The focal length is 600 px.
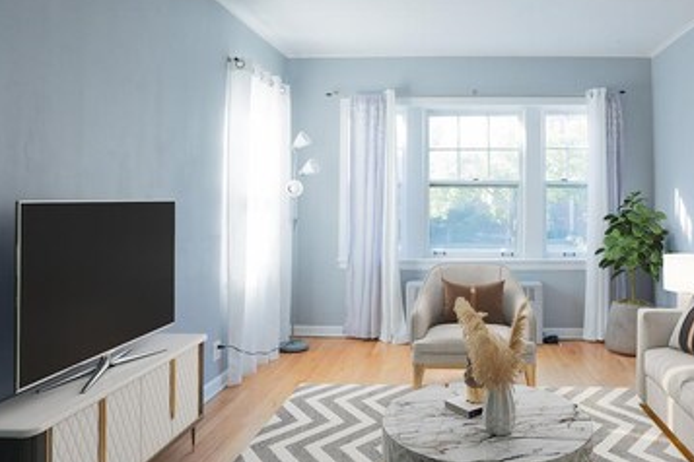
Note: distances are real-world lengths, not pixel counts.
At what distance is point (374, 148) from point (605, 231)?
7.57 ft

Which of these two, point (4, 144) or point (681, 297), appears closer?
point (4, 144)

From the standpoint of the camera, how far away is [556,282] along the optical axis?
5677 mm

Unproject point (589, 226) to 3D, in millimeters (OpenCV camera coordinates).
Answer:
(2323, -42, 5478)

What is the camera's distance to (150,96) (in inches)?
141

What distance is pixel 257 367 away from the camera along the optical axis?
5.09 meters

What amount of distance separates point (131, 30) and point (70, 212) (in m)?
1.23

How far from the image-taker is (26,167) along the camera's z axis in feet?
8.77

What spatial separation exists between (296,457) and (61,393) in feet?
4.13

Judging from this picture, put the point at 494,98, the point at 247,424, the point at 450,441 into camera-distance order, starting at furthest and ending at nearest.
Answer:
1. the point at 494,98
2. the point at 247,424
3. the point at 450,441

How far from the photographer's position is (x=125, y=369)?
2.93 meters

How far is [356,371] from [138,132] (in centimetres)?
247

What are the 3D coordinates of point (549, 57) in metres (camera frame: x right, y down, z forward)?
(1.98, -1.71, 5.58)

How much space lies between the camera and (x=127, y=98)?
132 inches

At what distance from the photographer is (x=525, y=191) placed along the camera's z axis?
575cm

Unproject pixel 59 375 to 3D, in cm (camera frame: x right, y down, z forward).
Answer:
(-116, 59, 281)

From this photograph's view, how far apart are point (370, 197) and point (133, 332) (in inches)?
120

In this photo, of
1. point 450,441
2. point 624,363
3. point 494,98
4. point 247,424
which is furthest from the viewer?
point 494,98

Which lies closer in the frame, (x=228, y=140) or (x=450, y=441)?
(x=450, y=441)

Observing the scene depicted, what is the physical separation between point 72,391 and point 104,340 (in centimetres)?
30

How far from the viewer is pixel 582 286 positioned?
5623 millimetres

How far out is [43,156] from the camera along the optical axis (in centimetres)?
277
